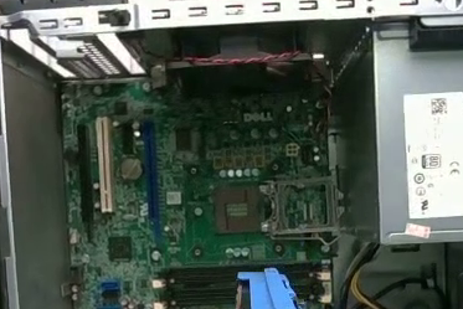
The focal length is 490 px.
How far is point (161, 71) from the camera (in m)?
0.428
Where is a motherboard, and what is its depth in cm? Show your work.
Pixel: (193, 191)
Endpoints: (68, 213), (337, 204)
Size in pixels = √((337 − 68)² + (213 − 204)²) = 269 px
True size ≈ 24.7 cm
Distance from the camera = focal length × true size ÷ size in pixels = 490 × 24.7 ÷ 269 = 45.0 cm
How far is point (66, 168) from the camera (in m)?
0.456
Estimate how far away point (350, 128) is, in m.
0.391
